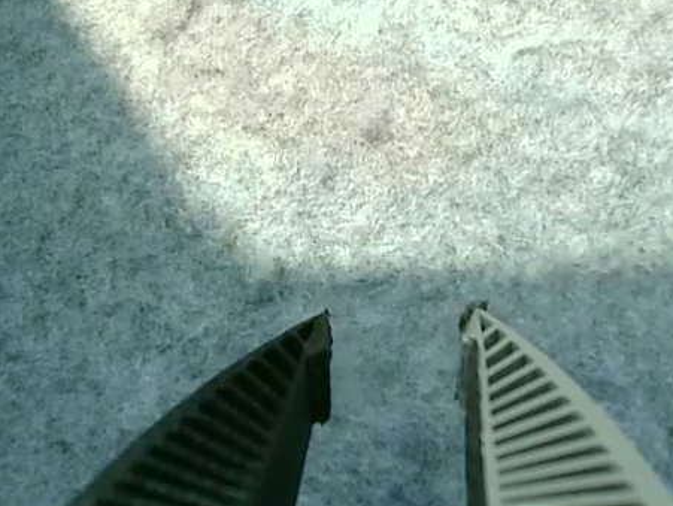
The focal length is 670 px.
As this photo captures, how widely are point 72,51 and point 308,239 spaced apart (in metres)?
0.09

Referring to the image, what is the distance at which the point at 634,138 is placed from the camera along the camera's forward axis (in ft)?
0.48

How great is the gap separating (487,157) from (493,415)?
0.07m

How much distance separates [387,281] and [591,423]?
69 millimetres

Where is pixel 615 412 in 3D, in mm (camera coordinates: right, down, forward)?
(57, 33, 138)

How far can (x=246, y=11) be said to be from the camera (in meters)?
0.18

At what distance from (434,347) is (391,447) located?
0.078 feet

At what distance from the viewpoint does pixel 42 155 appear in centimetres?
19.0

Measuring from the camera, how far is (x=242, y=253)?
0.545 ft

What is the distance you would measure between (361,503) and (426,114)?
0.09 m

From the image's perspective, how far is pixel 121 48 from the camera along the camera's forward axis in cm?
18.9

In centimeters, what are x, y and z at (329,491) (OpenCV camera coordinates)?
(-0.2, 5.3, 15.2)

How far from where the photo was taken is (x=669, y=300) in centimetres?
13.9

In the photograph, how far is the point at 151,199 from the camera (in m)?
0.18

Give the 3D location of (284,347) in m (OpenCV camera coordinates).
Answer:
(-0.010, 0.017, 0.124)

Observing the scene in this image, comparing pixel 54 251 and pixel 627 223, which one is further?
pixel 54 251

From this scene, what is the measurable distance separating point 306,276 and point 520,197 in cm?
5.3

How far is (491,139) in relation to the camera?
0.15m

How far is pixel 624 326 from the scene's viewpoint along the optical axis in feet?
0.46

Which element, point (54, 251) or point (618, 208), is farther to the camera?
point (54, 251)

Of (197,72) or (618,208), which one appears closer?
(618,208)
